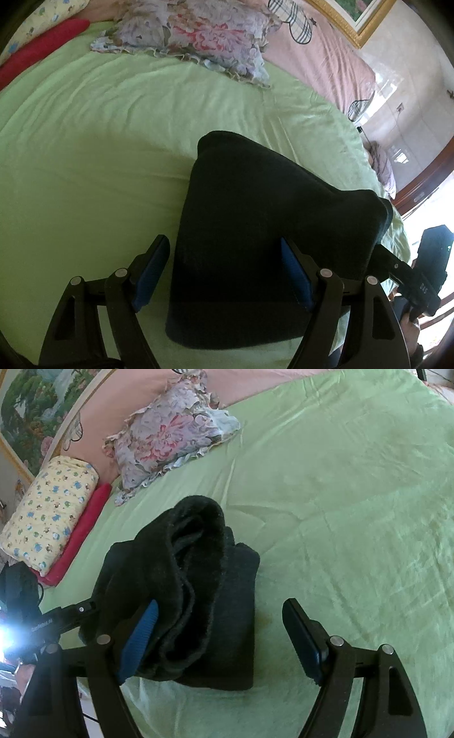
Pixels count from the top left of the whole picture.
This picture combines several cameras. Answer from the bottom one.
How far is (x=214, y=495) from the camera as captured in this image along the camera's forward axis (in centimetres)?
30.7

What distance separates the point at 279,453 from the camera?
27.0cm

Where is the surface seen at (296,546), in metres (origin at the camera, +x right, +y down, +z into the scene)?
(0.058, -0.006, 0.158)

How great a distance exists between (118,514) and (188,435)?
305 mm

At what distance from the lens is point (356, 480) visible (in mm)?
162

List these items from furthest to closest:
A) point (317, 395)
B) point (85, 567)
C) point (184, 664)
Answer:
point (85, 567) → point (317, 395) → point (184, 664)

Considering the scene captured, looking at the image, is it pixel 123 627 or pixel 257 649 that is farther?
pixel 257 649

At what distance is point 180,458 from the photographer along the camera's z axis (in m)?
0.476

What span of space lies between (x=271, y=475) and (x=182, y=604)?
209 mm

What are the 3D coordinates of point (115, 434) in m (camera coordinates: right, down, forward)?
(-0.403, -0.430, 0.531)

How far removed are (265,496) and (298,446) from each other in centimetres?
11.8

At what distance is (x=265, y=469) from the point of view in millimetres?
264

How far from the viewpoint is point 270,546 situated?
17.4 cm

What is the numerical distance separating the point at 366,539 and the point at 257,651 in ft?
0.377

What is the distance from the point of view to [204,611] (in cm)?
11.7

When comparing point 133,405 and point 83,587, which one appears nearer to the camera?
point 83,587

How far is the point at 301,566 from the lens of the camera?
14.5 cm
